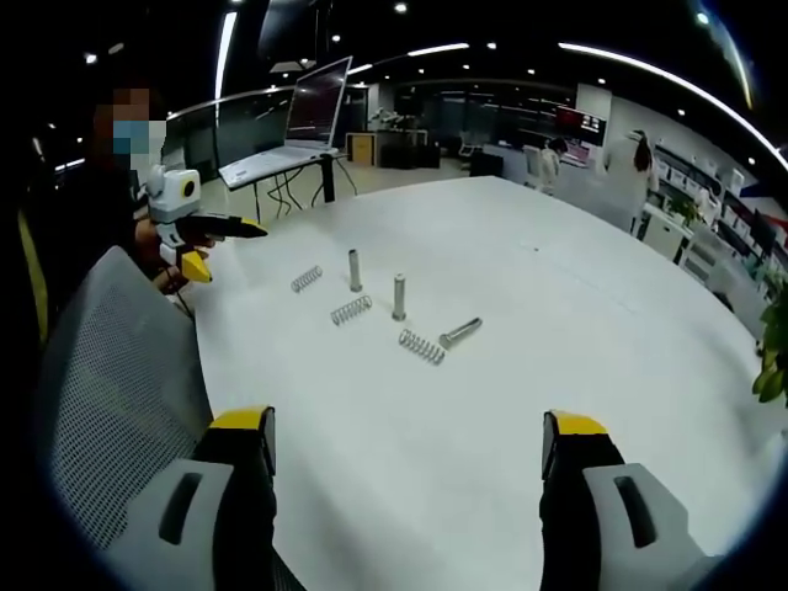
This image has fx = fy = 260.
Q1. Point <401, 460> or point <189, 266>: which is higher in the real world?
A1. Point <189, 266>

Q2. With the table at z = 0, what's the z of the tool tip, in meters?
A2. 0.09 metres

